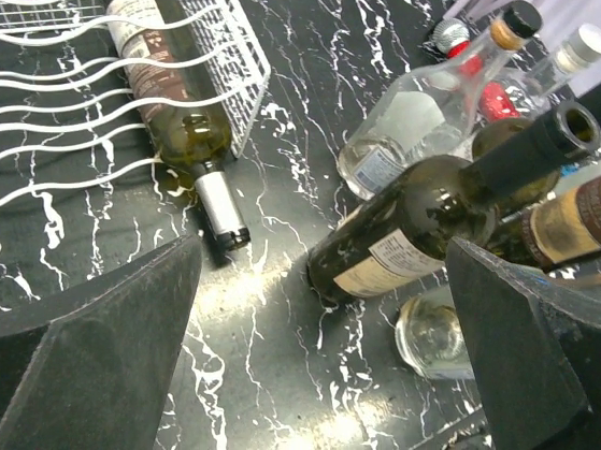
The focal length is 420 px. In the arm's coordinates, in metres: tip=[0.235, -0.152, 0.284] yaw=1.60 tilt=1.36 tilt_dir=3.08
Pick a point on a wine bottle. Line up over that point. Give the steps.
Wine bottle: pixel (387, 245)
Spot straight below the gripper: (210, 344)
Offset right in the picture ~ 0.093 m
Offset up in the picture ~ 0.051 m
Picture right, in the arm's axes = (cos(yaw), sin(yaw)) = (cos(1.60), sin(1.60)) = (-0.029, 1.000)
Picture up, in the arm's axes = (-sin(yaw), cos(yaw)) = (-1.000, -0.029)
Move = offset right * picture right + offset up * picture up = 0.093 * (-0.029, 1.000) + 0.051 * (-1.000, -0.029) = (-0.054, 0.092) m
Target = tip + move = (0.235, -0.152) + (-0.054, 0.092) = (0.181, -0.060) m
Distance to move = sqrt((-0.054)**2 + 0.092**2) = 0.107 m
Already lined up (within 0.02 m)? 0.107 >= 0.02, so no
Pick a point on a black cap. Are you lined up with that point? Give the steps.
Black cap: pixel (521, 15)
Spot straight below the gripper: (210, 344)
Offset right in the picture ~ 0.151 m
Offset up in the picture ~ 0.196 m
Picture right, in the arm's axes = (cos(yaw), sin(yaw)) = (cos(1.60), sin(1.60)) = (-0.029, 1.000)
Picture up, in the arm's axes = (-sin(yaw), cos(yaw)) = (-1.000, -0.029)
Move = offset right * picture right + offset up * picture up = 0.151 * (-0.029, 1.000) + 0.196 * (-1.000, -0.029) = (-0.200, 0.145) m
Target = tip + move = (0.235, -0.152) + (-0.200, 0.145) = (0.035, -0.007) m
Distance to move = sqrt((-0.200)**2 + 0.145**2) = 0.247 m
Lined up (within 0.02 m)? 0.247 >= 0.02, so no
